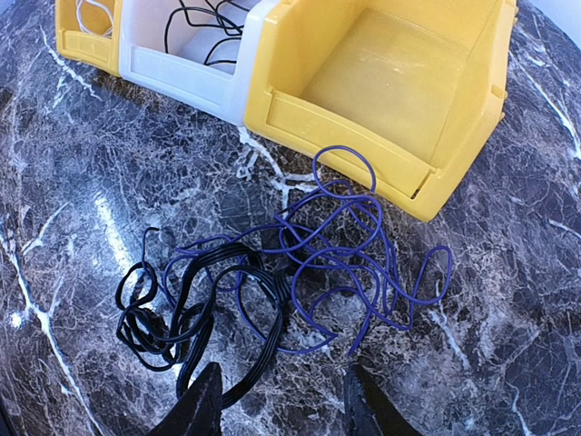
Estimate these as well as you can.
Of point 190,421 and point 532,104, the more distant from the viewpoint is point 532,104.
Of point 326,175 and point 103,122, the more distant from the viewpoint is point 103,122.
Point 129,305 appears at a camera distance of 0.177 meters.
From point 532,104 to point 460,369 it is 0.216 meters.
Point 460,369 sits 0.154 meters from the camera.
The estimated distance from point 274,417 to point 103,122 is 0.259 meters.
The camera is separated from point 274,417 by 0.160 meters.
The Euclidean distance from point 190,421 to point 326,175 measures 0.160 meters.
